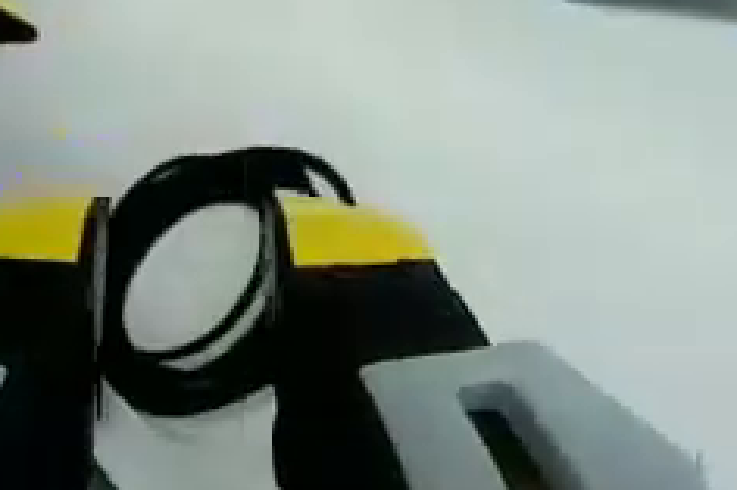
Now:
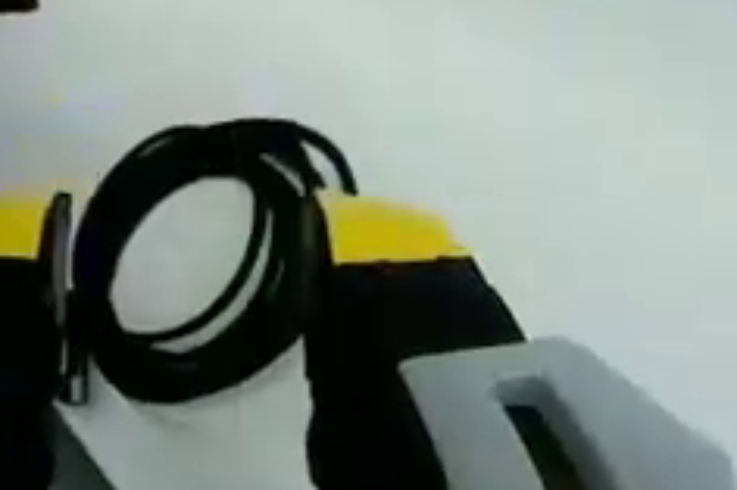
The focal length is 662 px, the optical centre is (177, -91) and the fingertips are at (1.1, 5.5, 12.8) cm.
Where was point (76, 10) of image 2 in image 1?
[83, 42]
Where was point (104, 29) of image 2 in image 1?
[111, 60]
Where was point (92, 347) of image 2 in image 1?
[103, 364]
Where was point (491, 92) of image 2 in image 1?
[488, 121]
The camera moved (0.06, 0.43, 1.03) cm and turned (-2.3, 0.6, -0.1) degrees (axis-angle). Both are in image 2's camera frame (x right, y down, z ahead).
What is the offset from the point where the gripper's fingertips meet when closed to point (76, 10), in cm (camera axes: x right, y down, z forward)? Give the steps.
Match in image 1: (83, 42)
Lens distortion: small
Without the rotation = (83, 42) rotated by (2.3, -0.6, 0.1) degrees = (76, 15)
Disparity in y = 15 - 10 = 5 px, too small to triangulate
Depth ≈ 35.6 cm
Right of the camera ≈ -5.5 cm
Down from the camera ≈ 5.6 cm
Offset = (right, down, depth) - fingertips = (-5.5, 5.6, 35.6) - (1.1, 5.5, 12.8) = (-6.6, 0.1, 22.8) cm
Would closing now pinch that exact spot? no
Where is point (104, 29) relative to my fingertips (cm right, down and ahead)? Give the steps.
Match in image 1: (111, 60)
Lens distortion: small
Without the rotation = (111, 60) rotated by (2.3, -0.6, 0.1) degrees = (104, 32)
Disparity in y = 32 - 29 = 3 px, too small to triangulate
Depth ≈ 33.1 cm
Right of the camera = (x - centre x) · depth / focal length = (104 - 177) · 33.1 / 662 = -3.7 cm
Down from the camera = (y - centre y) · depth / focal length = (29 - (-91)) · 33.1 / 662 = 6.0 cm
Offset = (right, down, depth) - fingertips = (-3.7, 6.0, 33.1) - (1.1, 5.5, 12.8) = (-4.8, 0.5, 20.3) cm
Would closing now pinch that exact spot? no
